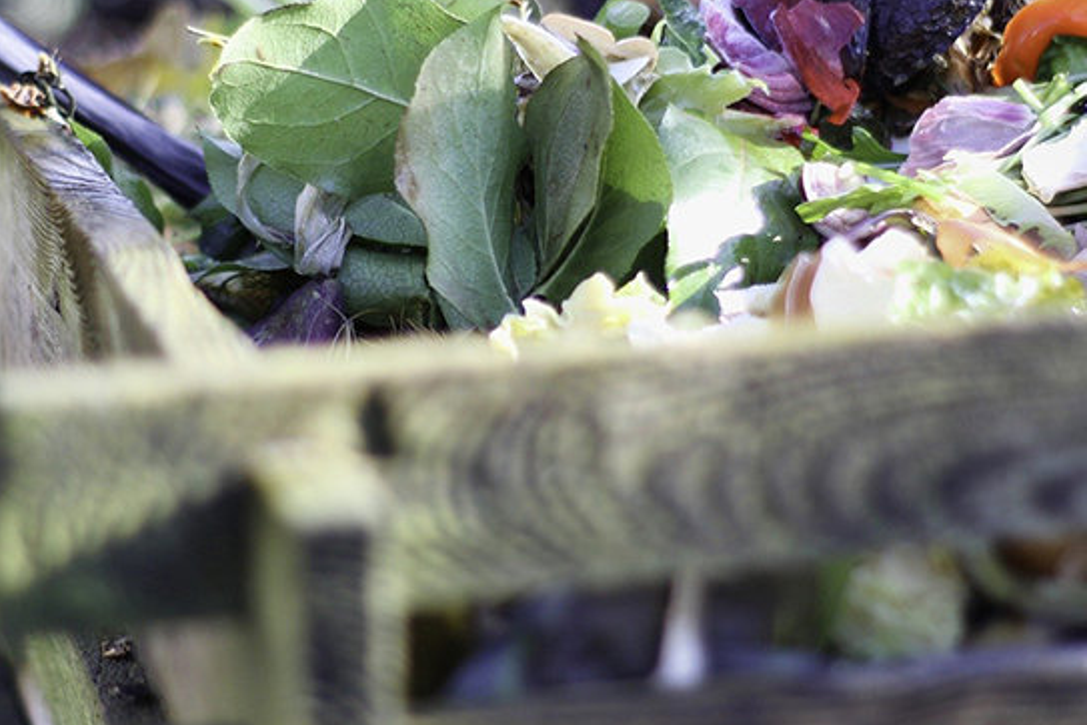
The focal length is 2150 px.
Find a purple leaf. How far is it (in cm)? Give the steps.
Pixel: (967, 131)
Opposite edges: (911, 145), (1033, 115)
Size in the image = sqrt((1033 - 911)^2 + (145 - 115)^2) = 126 px
Physical size ≈ 4.1 cm
Distance = focal length * physical size / size in the image = 2150 * 4.1 / 126 = 70.0 cm
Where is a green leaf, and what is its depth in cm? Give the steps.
Pixel: (467, 169)
Opposite edges: (463, 29), (471, 325)
Size in the image = sqrt((471 - 463)^2 + (325 - 29)^2) = 296 px
Physical size ≈ 9.3 cm
Distance = focal length * physical size / size in the image = 2150 * 9.3 / 296 = 67.6 cm
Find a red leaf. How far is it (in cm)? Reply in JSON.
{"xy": [821, 51], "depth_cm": 73.4}
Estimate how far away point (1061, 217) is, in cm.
67.0
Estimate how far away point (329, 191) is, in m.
0.709
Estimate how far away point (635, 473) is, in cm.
49.0
